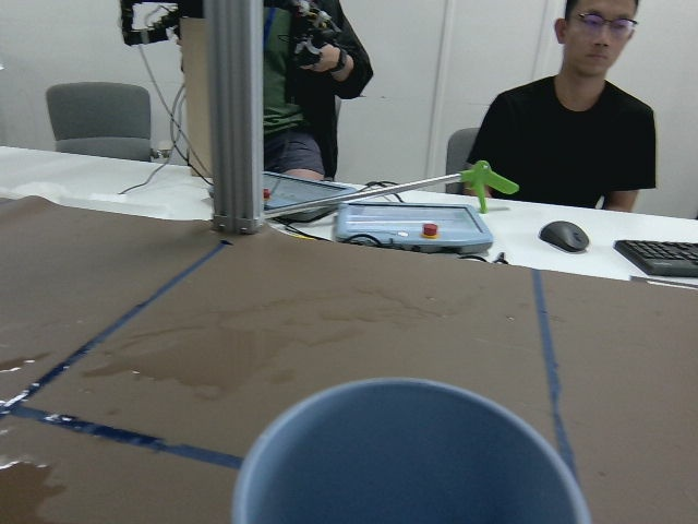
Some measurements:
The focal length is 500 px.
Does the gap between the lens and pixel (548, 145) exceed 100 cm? Yep
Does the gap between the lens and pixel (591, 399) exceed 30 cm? Yep
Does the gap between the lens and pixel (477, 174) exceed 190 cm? Nope
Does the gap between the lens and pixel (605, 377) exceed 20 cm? Yep
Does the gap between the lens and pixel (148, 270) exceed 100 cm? Nope
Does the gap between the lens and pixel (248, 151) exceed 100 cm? Nope
